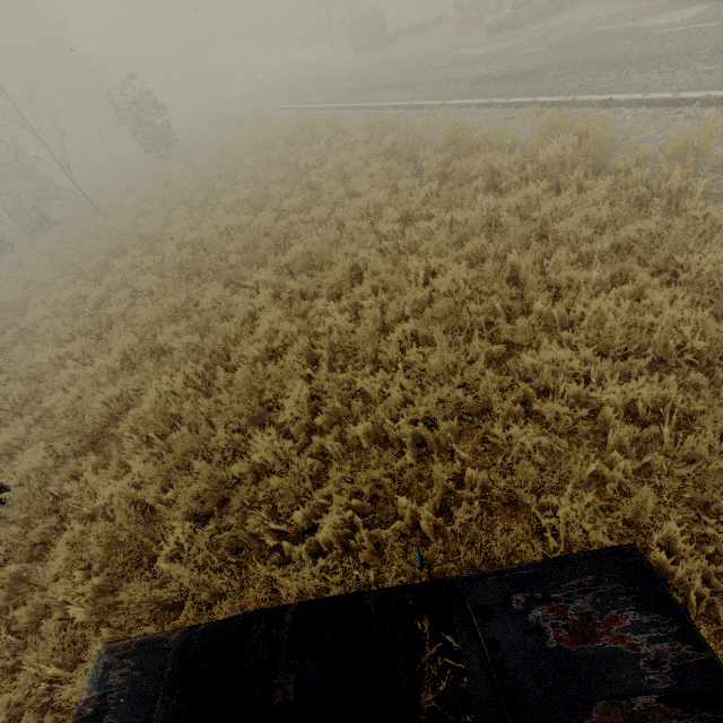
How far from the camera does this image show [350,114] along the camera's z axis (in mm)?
16844

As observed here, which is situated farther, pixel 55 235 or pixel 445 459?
pixel 55 235

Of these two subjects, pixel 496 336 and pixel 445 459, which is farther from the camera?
pixel 496 336

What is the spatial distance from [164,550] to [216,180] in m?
16.2

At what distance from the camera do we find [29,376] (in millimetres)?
8227

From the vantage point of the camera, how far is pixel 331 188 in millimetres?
9906

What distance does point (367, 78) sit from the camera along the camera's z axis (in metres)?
20.6

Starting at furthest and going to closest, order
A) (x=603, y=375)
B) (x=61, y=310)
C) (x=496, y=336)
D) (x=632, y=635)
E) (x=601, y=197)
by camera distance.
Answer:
(x=61, y=310), (x=601, y=197), (x=496, y=336), (x=603, y=375), (x=632, y=635)

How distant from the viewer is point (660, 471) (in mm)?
3217

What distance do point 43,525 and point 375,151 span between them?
38.0 ft

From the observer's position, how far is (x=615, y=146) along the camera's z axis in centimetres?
639

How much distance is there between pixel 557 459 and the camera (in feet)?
11.6

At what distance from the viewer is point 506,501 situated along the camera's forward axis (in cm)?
334

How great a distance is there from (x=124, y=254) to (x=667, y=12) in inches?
736

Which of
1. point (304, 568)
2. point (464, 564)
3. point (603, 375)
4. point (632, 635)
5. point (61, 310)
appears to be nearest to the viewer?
point (632, 635)

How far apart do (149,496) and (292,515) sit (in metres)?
2.02

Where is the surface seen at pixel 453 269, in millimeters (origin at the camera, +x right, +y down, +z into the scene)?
(1324, -1324, 5199)

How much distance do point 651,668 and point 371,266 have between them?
609 centimetres

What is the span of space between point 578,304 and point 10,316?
587 inches

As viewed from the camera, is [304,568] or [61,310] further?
[61,310]
